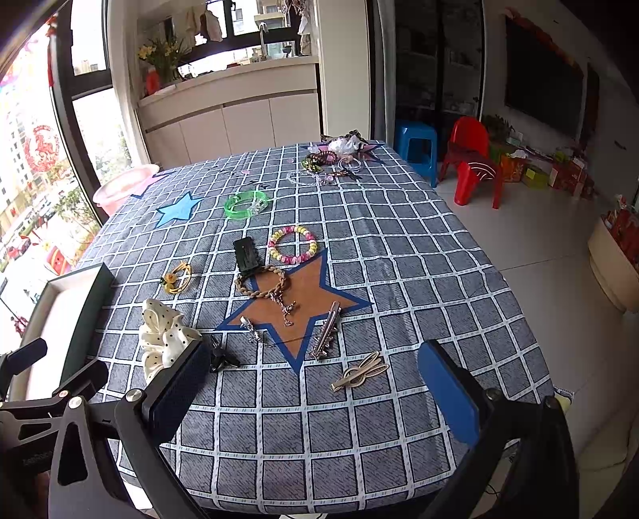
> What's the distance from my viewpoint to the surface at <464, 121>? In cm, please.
118.6 centimetres.
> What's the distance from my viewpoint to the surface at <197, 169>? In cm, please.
59.9 centimetres.
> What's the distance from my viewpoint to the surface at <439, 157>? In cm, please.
153.2 centimetres.
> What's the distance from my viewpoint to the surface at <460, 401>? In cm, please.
6.3 centimetres.
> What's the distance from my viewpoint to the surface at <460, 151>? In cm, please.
125.9 centimetres.
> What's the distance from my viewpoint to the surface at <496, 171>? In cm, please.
115.2 centimetres.
